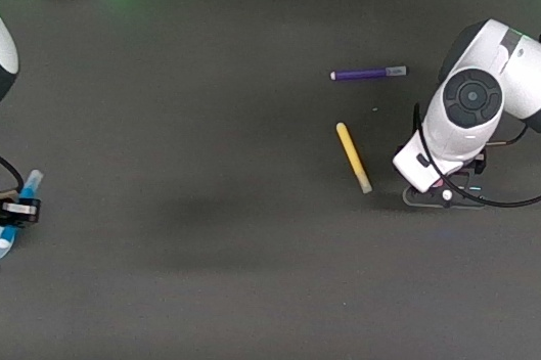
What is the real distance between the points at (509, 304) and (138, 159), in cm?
65.7
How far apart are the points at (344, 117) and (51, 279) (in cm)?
54.9
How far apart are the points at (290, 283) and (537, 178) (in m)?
0.439
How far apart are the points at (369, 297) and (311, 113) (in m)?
0.335
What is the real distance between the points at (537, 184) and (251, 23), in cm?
58.1
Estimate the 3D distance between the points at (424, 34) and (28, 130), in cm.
72.4
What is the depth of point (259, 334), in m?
1.033
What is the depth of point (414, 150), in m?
0.908
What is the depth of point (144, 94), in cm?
118.6
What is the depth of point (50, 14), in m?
1.252
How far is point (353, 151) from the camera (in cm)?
111.8
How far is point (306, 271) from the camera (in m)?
1.064
